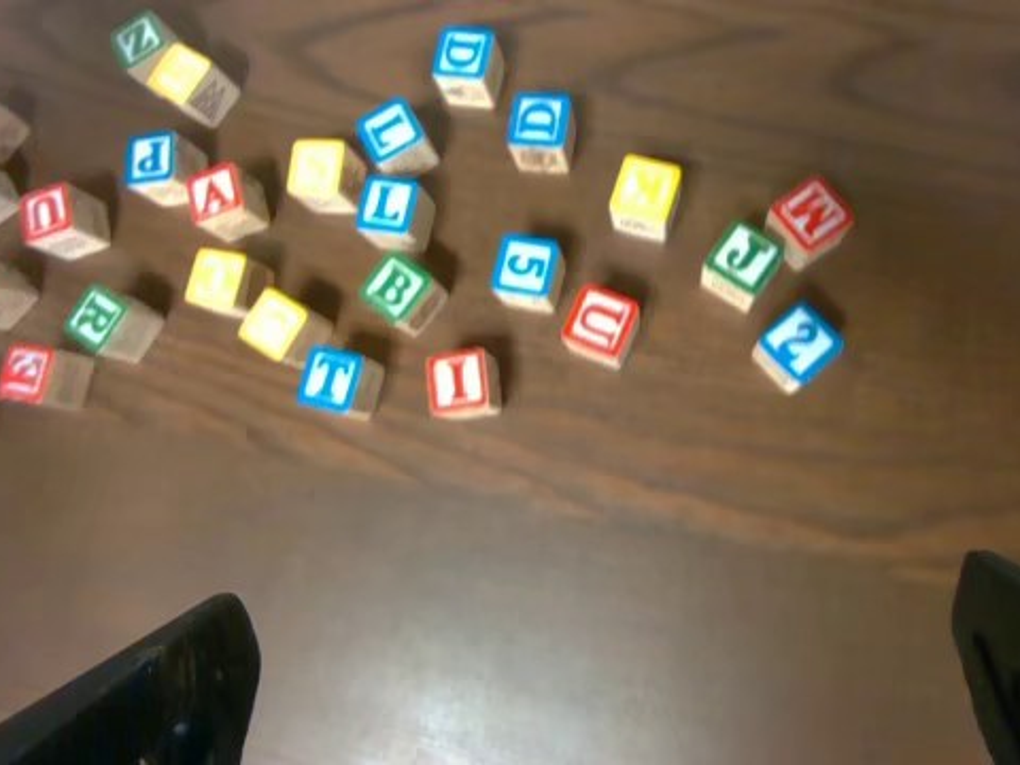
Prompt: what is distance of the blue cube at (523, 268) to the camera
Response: About 13.7 inches.

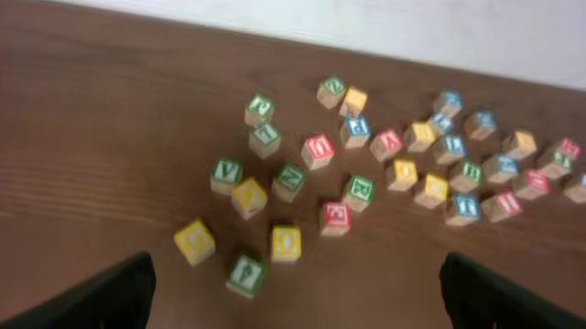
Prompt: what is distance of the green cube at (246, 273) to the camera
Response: About 11.6 inches.

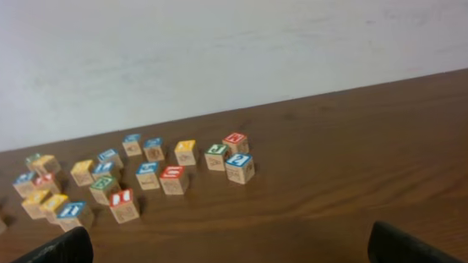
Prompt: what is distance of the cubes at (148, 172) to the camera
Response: About 15.8 inches.

